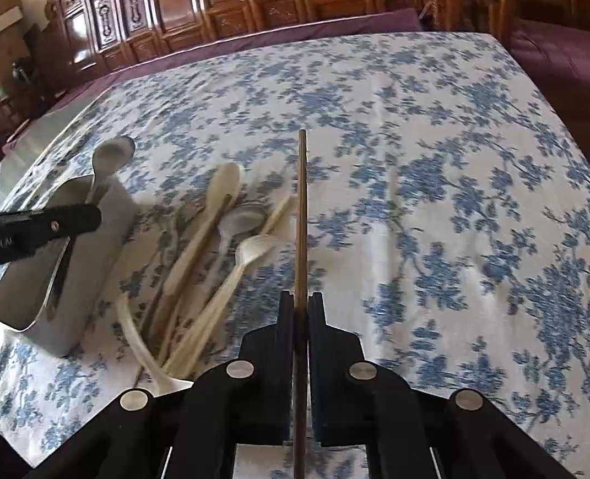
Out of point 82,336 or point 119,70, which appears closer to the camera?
point 82,336

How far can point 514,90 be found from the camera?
1.209 feet

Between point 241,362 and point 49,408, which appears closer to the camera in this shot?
point 241,362

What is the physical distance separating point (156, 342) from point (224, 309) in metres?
0.065

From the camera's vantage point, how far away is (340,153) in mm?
352

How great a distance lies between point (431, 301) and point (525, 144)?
0.225m

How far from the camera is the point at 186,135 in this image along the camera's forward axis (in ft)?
1.505

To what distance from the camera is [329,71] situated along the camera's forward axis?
1.628 ft

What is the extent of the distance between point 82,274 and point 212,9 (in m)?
1.343

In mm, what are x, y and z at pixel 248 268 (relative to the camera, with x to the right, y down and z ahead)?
(-39, 25, 280)

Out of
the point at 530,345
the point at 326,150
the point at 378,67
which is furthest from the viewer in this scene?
the point at 378,67

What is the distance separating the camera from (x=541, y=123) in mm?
313

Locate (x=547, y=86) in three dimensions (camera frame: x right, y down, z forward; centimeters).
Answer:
(59.1, -34.9, 56.9)

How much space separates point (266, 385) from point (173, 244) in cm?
26.8

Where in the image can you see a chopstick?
(303,200)

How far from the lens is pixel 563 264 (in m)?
0.207

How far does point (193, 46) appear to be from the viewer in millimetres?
1278

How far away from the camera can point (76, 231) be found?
6.97 inches
